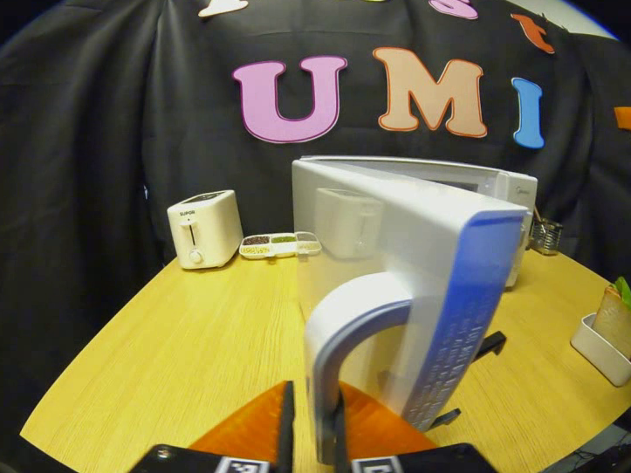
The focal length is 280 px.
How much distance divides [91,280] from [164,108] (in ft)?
1.788

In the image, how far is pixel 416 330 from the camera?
94 millimetres

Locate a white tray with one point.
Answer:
(603, 354)

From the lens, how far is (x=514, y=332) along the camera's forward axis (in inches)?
11.98

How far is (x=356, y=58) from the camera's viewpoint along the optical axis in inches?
23.73

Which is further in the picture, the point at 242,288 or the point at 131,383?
the point at 242,288

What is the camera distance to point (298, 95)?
65.0 centimetres

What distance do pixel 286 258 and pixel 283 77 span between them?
0.542 meters

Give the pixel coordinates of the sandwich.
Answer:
(629, 321)

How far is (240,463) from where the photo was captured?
0.055 meters

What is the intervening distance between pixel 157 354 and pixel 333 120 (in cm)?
68.7

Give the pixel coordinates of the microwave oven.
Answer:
(442, 199)

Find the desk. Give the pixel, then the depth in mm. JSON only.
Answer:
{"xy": [171, 356], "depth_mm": 275}

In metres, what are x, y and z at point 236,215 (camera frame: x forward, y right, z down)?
(0.660, -0.190, -0.062)

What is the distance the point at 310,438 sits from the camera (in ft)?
0.583

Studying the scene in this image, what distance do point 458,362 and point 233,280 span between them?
45.4 centimetres

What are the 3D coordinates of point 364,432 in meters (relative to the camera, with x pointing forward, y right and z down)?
(0.081, 0.019, 0.084)

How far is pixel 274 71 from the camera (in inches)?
24.42

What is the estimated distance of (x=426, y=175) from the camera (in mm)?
361

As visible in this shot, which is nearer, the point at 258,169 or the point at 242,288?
the point at 242,288

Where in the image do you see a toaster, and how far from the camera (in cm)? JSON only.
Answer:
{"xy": [203, 228], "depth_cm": 51.5}

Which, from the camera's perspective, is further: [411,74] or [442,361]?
[411,74]
